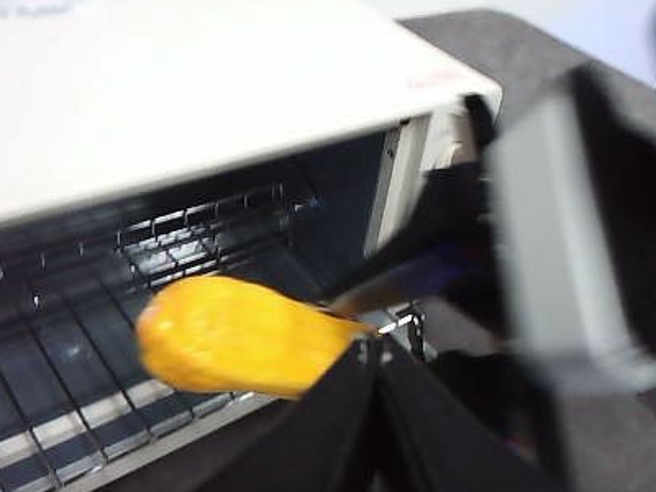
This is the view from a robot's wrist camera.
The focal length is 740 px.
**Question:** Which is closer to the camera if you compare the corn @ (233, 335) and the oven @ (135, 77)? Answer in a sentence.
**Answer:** Weighing the corn @ (233, 335) against the oven @ (135, 77) for camera distance, the nearer is the corn.

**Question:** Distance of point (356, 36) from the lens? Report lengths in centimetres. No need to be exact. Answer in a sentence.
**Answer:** Looking through the camera, point (356, 36) is about 48 centimetres away.

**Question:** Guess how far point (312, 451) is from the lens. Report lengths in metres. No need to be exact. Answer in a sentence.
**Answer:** The range from the camera to point (312, 451) is 0.09 metres.

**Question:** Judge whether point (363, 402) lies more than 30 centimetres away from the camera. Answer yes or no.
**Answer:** No.

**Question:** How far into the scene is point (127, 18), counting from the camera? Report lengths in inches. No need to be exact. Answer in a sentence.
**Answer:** From the lens, point (127, 18) is about 18 inches away.

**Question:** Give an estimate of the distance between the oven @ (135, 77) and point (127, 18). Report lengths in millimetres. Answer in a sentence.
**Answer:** The 3D distance between the oven @ (135, 77) and point (127, 18) comes to 78 millimetres.

